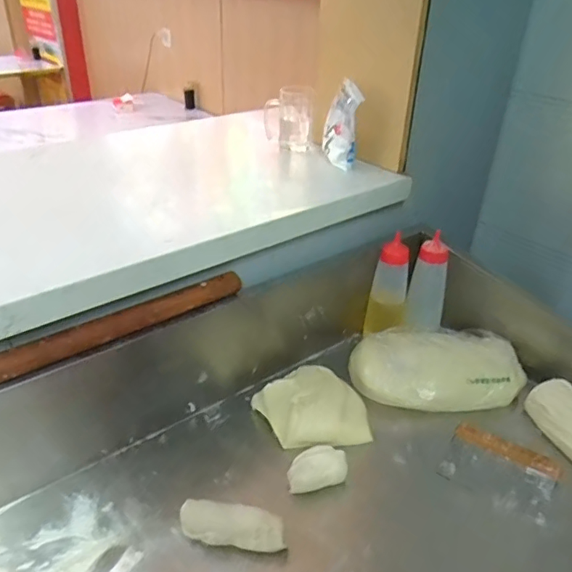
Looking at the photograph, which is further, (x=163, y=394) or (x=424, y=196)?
(x=424, y=196)

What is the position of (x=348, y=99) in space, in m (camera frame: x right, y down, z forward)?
(0.112, -0.335, 0.960)

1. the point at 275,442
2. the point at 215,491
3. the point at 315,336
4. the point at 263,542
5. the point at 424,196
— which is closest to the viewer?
the point at 263,542

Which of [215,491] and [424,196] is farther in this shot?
[424,196]

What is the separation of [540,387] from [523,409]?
0.152 feet

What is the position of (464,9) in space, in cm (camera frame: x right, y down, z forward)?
(26.1, -40.3, 78.2)

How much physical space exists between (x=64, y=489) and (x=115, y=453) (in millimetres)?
81

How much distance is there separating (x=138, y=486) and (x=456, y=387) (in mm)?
512

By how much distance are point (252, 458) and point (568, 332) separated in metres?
0.597

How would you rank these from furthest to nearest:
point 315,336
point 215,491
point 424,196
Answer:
point 424,196 > point 315,336 > point 215,491

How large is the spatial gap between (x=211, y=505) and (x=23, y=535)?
0.241 m

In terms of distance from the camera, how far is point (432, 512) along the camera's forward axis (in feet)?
2.309

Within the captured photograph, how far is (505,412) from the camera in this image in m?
0.872

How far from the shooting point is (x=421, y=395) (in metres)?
0.868

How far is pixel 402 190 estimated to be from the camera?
106.6 centimetres

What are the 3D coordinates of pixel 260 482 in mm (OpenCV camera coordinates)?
(-36, 274, 747)

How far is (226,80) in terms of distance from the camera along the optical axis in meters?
2.533

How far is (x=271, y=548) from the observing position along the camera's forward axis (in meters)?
0.642

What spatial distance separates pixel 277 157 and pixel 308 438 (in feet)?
1.991

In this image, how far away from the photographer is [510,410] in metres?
0.875

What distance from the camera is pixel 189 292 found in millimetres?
751

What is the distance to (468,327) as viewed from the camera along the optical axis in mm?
1009
